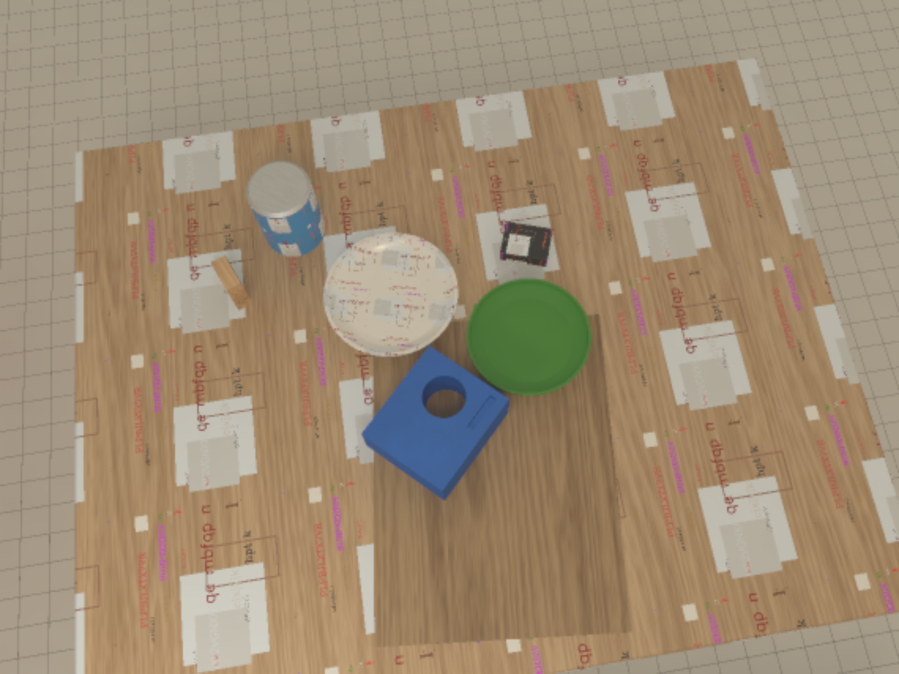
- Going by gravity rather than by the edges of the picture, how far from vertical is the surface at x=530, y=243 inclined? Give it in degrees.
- around 90 degrees
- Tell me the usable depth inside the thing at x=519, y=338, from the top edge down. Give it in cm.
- around 1.4 cm
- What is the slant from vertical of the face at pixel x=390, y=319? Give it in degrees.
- around 90 degrees
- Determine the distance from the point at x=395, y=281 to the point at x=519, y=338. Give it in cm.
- around 16.6 cm
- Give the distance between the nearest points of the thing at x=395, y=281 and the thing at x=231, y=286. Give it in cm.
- around 8.7 cm
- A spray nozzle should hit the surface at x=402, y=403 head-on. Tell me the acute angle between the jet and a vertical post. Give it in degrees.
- around 0 degrees
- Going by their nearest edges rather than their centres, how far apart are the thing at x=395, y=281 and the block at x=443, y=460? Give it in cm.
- around 1.4 cm
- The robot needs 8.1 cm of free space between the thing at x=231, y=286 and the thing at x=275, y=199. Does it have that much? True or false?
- false
